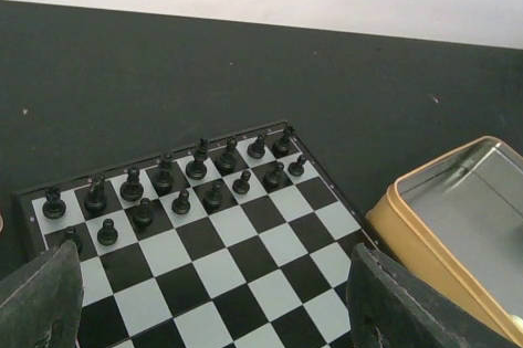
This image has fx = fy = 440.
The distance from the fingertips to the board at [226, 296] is 24.2 centimetres.
